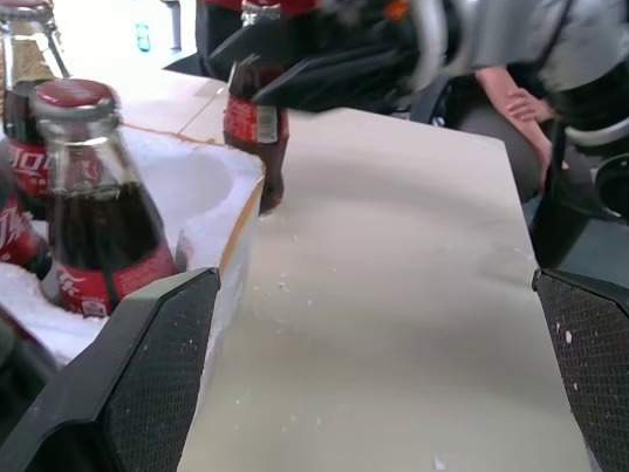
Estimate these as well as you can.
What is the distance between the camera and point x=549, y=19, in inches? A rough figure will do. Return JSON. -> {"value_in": 11}
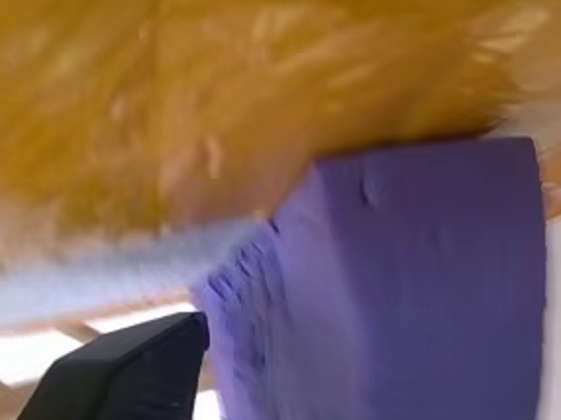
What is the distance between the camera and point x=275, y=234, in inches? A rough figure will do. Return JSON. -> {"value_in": 4}
